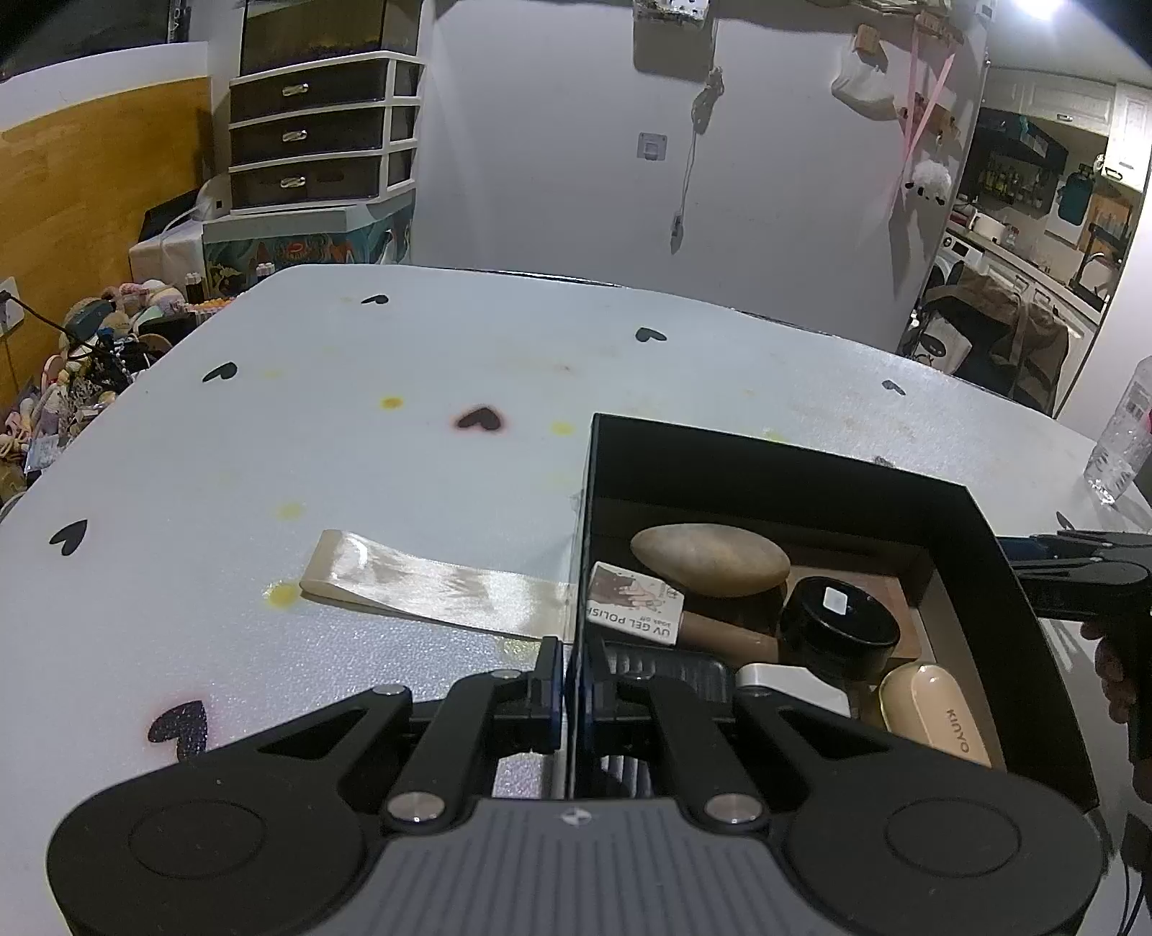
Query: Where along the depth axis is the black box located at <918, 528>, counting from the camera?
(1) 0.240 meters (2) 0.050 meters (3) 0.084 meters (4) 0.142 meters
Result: (1)
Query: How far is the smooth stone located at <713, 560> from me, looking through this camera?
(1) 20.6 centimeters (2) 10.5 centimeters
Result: (1)
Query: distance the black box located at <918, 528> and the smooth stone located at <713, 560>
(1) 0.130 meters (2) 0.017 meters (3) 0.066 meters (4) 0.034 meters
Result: (1)
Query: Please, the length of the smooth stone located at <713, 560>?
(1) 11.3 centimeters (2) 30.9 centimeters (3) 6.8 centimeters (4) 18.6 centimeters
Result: (3)
